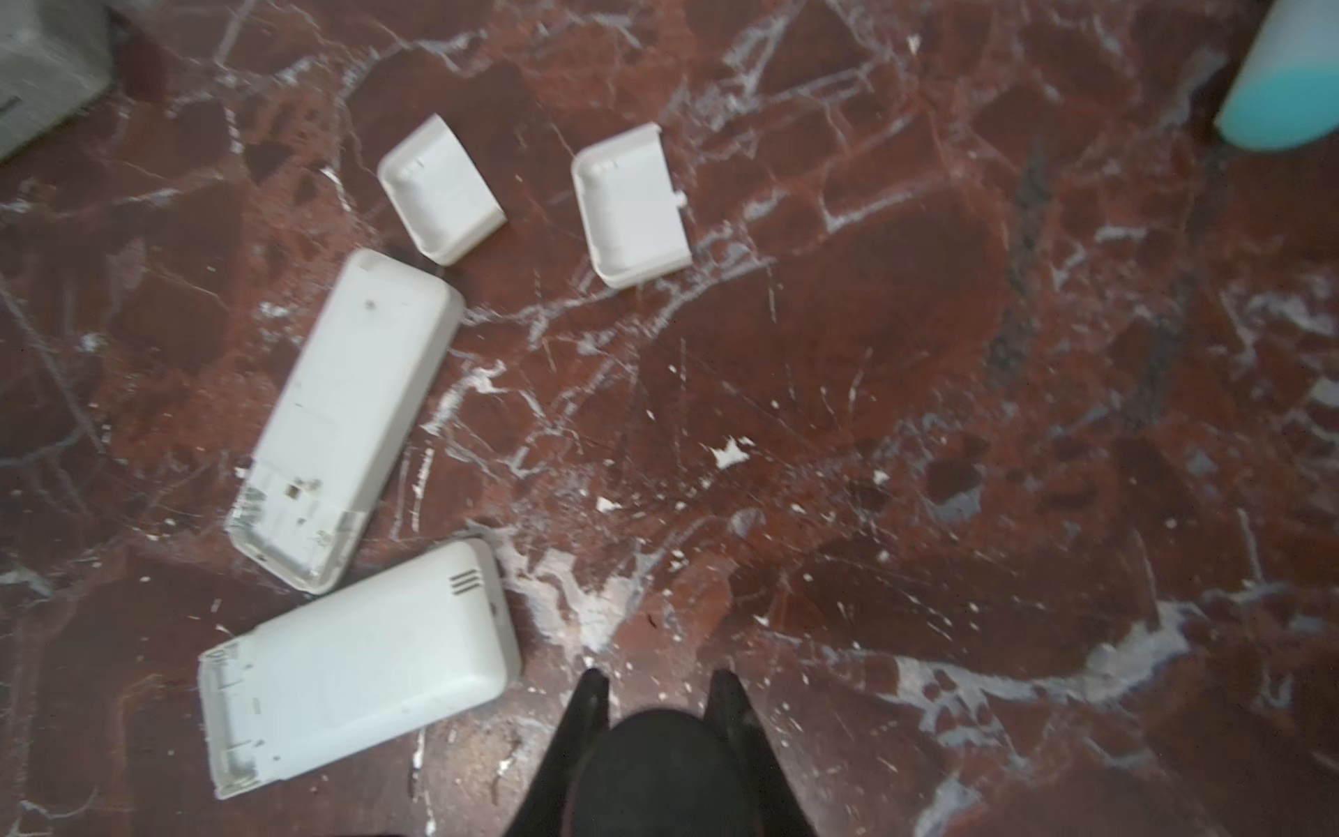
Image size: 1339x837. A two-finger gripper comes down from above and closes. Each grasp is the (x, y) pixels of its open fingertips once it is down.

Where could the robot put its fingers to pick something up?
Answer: [[316, 582], [341, 781]]

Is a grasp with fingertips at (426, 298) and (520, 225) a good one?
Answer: No

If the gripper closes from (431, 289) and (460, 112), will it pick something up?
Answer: No

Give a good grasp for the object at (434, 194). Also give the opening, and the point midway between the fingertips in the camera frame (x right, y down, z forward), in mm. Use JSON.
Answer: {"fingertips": [[396, 243], [485, 170]], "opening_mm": 51, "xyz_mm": [-95, -90, 211]}

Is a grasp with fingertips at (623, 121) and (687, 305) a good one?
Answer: Yes

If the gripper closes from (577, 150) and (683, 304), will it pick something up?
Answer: Yes

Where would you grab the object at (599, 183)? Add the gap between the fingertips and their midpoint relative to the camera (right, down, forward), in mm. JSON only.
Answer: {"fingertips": [[602, 134], [646, 317]], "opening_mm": 80, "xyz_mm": [-12, -76, 192]}

